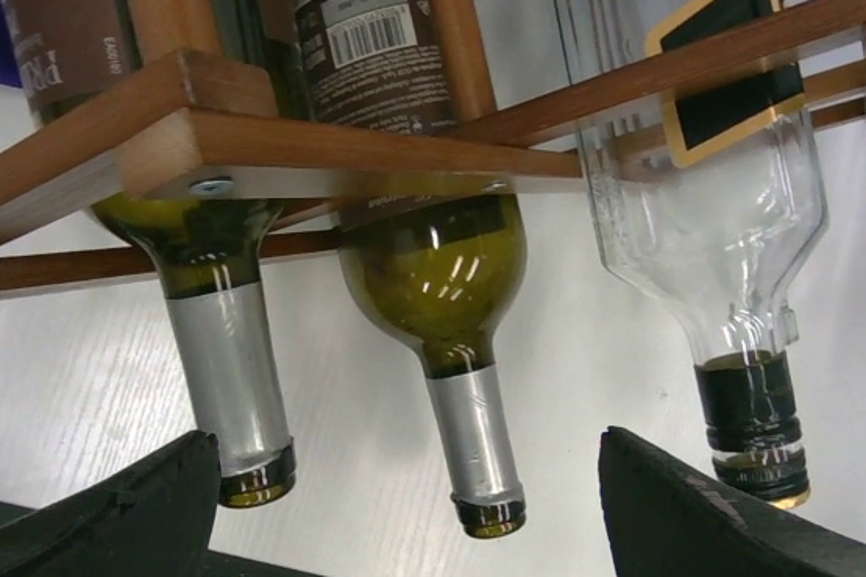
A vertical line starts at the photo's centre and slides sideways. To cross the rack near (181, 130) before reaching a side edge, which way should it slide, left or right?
Left
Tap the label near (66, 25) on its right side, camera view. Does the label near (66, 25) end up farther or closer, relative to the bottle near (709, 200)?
Farther
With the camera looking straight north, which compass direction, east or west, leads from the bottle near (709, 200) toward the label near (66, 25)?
West
